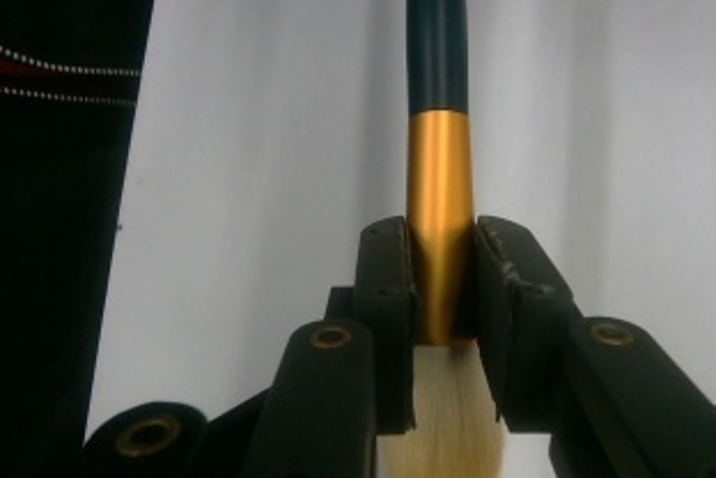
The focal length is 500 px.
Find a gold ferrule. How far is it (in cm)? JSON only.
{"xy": [437, 178], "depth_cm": 8.8}
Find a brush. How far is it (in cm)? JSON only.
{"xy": [441, 458], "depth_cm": 8.3}
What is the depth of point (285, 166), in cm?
19.5
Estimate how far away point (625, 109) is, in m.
0.185
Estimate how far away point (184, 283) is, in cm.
19.2
